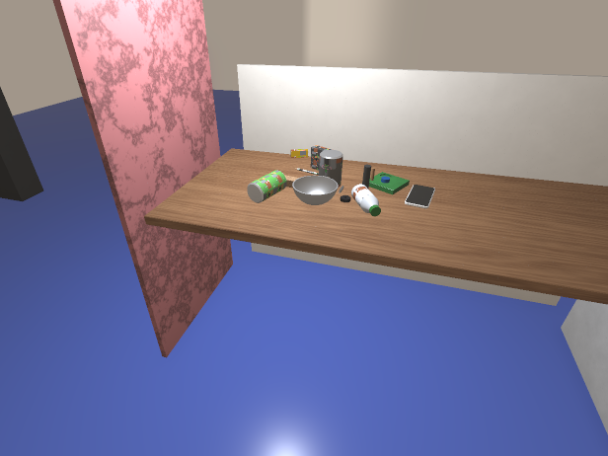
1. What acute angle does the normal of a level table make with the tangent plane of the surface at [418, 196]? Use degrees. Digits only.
90
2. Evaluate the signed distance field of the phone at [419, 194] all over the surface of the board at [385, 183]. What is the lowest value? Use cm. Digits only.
1.8
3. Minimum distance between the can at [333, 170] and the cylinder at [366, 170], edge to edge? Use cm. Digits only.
7.1
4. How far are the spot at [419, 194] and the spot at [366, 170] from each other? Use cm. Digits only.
18.3
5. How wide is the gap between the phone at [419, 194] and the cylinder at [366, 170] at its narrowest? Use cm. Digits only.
11.8
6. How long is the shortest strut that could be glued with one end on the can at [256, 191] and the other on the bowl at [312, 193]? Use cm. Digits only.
4.0
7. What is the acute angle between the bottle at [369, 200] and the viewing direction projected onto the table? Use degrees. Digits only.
14
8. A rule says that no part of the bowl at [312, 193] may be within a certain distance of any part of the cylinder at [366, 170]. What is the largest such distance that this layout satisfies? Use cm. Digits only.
9.5
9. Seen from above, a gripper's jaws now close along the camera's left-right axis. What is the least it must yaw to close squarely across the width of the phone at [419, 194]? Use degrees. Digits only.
25
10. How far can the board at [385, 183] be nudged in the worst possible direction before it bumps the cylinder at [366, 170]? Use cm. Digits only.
3.1
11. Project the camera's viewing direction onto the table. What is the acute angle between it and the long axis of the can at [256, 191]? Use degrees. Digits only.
34
